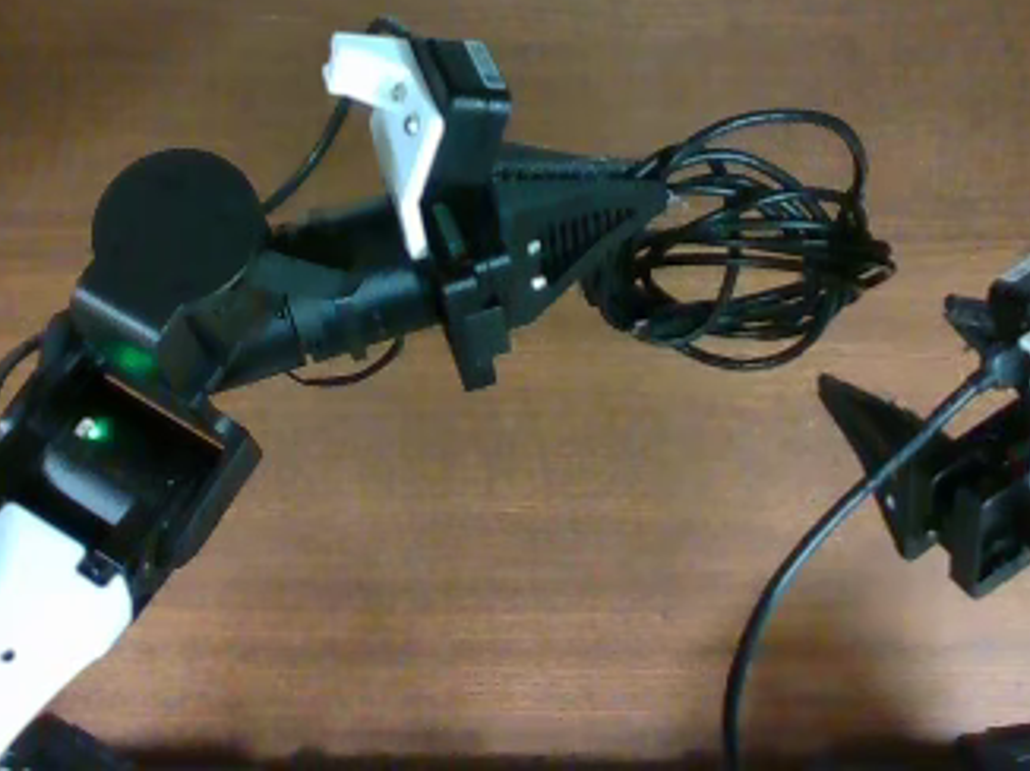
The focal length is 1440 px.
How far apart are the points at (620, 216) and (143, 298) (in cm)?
20.3
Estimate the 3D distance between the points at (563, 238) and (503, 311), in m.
0.044
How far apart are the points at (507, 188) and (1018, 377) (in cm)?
24.7
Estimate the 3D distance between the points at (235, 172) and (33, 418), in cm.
12.5
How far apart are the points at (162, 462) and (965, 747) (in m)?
0.443
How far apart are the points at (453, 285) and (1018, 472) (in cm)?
22.0
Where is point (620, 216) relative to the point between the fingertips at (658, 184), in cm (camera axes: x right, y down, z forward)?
-1.6, 1.3, -0.4
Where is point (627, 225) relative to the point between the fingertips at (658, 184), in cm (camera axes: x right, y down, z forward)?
-1.3, 1.7, 0.0
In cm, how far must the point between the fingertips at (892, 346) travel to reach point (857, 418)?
4.1
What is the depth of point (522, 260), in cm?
56.9
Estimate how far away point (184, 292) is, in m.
0.468
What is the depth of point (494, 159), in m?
0.560
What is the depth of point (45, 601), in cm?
48.5
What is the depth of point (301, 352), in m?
0.551
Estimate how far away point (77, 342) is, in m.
0.547
